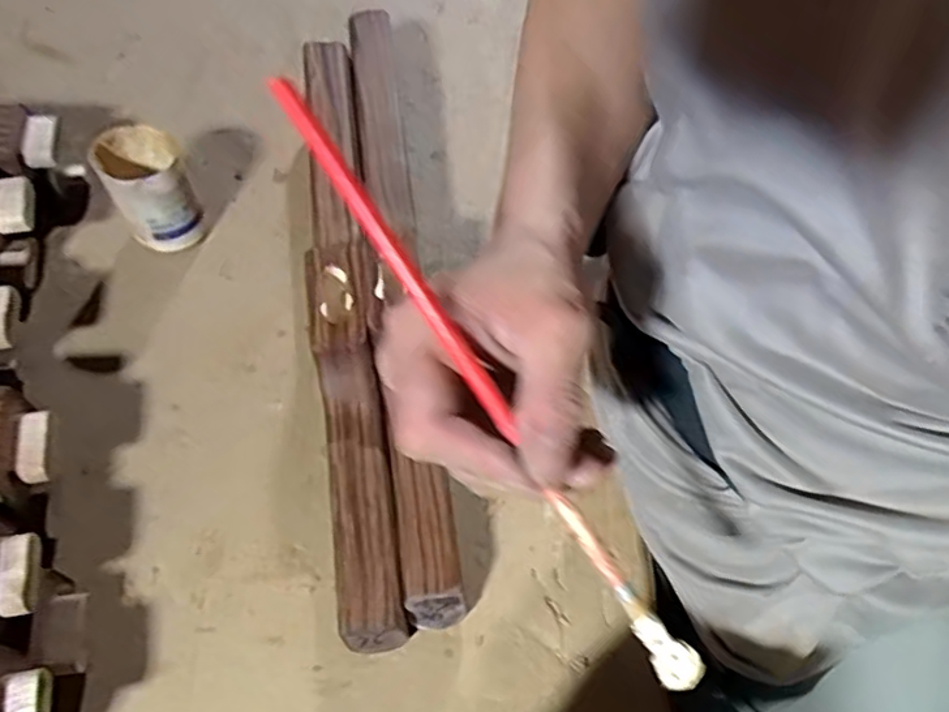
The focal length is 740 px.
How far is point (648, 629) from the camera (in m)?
0.248
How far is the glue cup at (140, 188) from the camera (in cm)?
59.6
